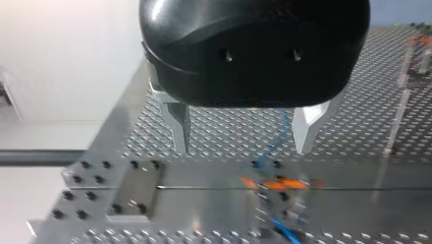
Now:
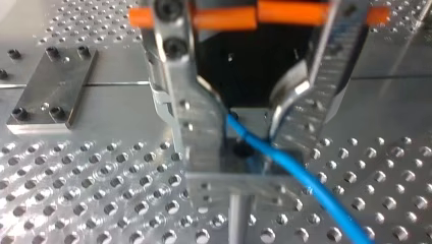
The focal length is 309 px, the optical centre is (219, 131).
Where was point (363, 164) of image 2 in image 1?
out of view
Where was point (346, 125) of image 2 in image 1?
[340, 223]
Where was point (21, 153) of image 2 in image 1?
[118, 236]
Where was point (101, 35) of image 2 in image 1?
[164, 151]
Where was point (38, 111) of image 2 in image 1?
[126, 206]
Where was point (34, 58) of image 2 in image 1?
[119, 167]
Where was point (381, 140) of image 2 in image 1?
[366, 236]
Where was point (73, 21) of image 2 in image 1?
[144, 141]
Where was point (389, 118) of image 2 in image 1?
[370, 219]
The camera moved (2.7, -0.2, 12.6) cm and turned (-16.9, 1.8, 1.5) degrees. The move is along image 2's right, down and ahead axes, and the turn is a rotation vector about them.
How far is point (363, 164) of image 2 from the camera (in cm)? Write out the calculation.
Match in image 1: out of view, so can't triangulate
Estimated depth: about 22.0 cm
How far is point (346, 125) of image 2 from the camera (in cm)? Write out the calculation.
Match in image 1: (340, 223)
Lens distortion: small
Without the rotation = (340, 223) rotated by (16.9, -1.8, -1.5) degrees = (325, 126)
Shift in x = 325 - 346 = -21 px
Pixels from centre = 325 - 219 = 106 px
Depth = (focal length * move right - pixels from centre * move ahead) / shift = (309 * 2.7 - 106 * 12.6) / (-21) = (834.3 - 1335.6) / (-21) = -501.3 / (-21) = 23.9 cm
